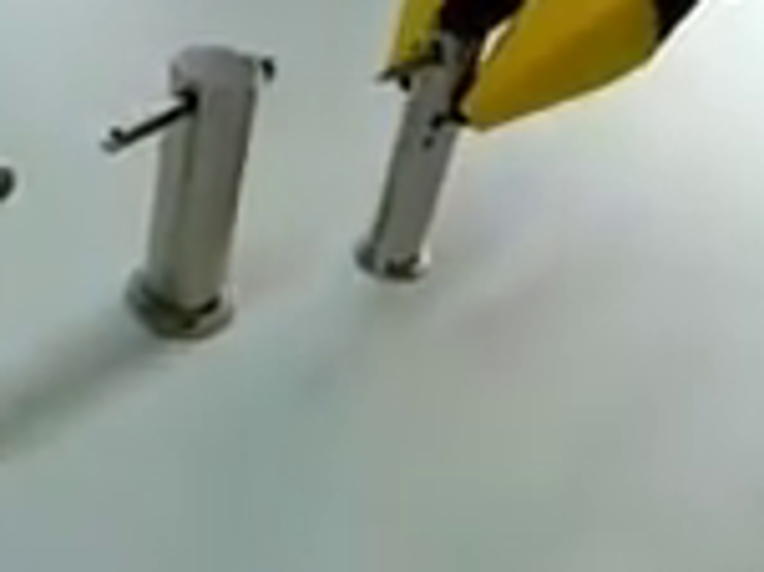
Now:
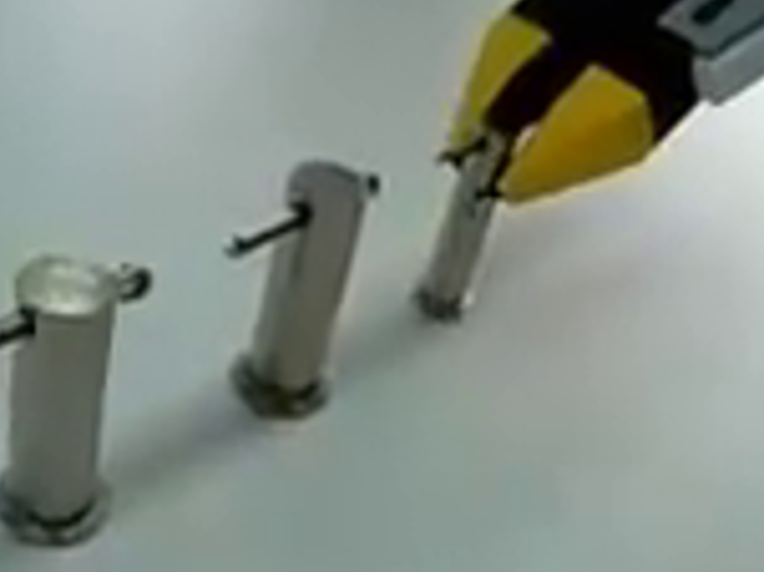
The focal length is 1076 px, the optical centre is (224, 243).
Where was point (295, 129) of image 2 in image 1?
[189, 40]
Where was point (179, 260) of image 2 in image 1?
[66, 180]
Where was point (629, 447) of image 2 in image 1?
[568, 351]
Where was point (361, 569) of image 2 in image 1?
[279, 499]
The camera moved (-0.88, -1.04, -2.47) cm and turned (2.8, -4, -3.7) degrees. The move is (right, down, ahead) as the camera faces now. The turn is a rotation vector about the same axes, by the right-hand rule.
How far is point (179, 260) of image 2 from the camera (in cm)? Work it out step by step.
Match in image 1: (66, 180)
Lens distortion: small
Without the rotation = (66, 180) rotated by (-2.8, 4, 3.7) degrees = (145, 225)
Parallax in y = 225 - 260 = -35 px
Pixels from centre = 225 - 243 = -18 px
Depth = (focal length * move down - pixels from centre * move ahead) / parallax = (1076 * (-1.04) - (-18) * (-2.47)) / (-35) = (-1119.04 - 44.46) / (-35) = -1163.5 / (-35) = 33.2 cm
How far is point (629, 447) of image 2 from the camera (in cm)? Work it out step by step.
Match in image 1: (568, 351)
Lens distortion: too large to triangulate
Depth by eye ~ 28.9 cm
